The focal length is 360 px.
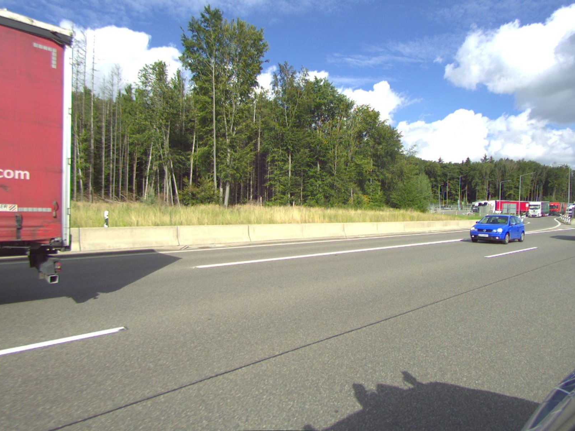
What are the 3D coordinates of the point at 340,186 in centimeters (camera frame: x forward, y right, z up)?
(6455, 960, 502)

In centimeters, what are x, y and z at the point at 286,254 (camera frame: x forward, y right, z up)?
(1216, -4, -127)

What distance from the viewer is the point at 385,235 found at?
2230cm

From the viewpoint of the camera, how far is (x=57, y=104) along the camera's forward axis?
4903 millimetres

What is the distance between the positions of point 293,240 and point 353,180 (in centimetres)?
5621

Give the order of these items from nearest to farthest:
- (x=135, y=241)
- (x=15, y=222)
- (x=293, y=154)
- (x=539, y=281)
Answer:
(x=15, y=222)
(x=539, y=281)
(x=135, y=241)
(x=293, y=154)

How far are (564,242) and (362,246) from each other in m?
11.0

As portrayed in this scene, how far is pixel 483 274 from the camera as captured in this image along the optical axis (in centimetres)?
864

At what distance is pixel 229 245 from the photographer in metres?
15.0

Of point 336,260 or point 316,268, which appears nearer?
point 316,268

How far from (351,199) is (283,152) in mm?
17859

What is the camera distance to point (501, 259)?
11306mm

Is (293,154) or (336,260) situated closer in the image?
(336,260)

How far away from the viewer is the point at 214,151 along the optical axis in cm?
4758

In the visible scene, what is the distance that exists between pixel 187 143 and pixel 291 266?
60689 mm

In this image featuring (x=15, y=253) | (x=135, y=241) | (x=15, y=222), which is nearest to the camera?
(x=15, y=222)

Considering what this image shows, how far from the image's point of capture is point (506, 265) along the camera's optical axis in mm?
10097

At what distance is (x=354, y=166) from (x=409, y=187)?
11.8 metres

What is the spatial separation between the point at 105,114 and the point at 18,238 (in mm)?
2054

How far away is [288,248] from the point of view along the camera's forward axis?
14125mm

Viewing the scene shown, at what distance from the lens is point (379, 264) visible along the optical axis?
33.1 feet

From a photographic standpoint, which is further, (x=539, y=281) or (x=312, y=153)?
(x=312, y=153)

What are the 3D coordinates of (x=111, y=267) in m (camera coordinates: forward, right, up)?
(9.19, -4.56, -1.29)
